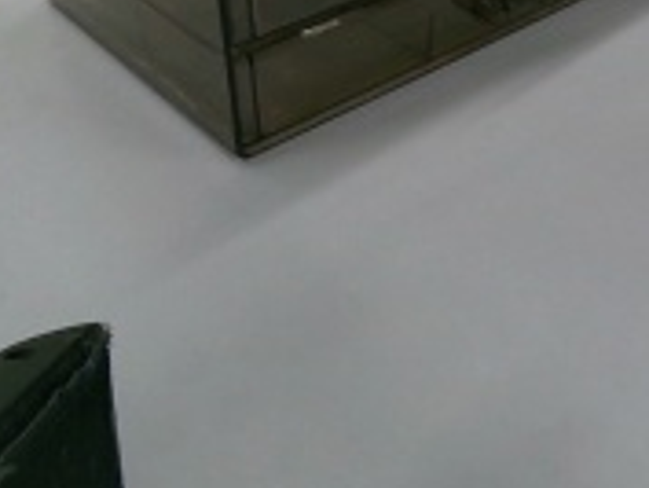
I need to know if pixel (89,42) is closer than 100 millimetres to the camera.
No
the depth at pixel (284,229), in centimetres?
The depth is 22.8 centimetres.
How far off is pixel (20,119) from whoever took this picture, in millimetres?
Pixel (20,119) sits about 267 millimetres away.
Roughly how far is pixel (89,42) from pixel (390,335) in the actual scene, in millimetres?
169 millimetres
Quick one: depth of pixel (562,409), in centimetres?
Close to 18.3 centimetres.
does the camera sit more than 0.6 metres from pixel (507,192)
No
